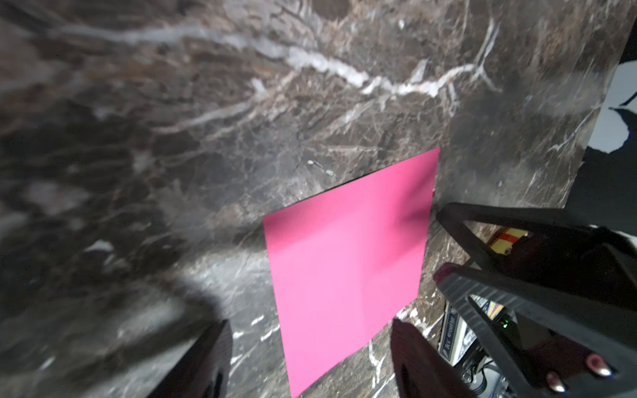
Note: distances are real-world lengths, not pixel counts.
Tell me the distance between the spot at pixel <560, 164> and the spot at pixel <451, 21>. 0.35 meters
Estimate the extra distance from the camera to the spot at pixel <347, 354> compared with the spot at pixel <184, 171>. 0.10 meters
From this vantage point, how far off is the spot at pixel <376, 378>? 0.21 meters
Estimate the distance from the camera to the spot at pixel <364, 164>. 0.12 meters
For the log: distance between the spot at pixel <89, 106> and the spot at pixel <376, 378>? 0.25 meters
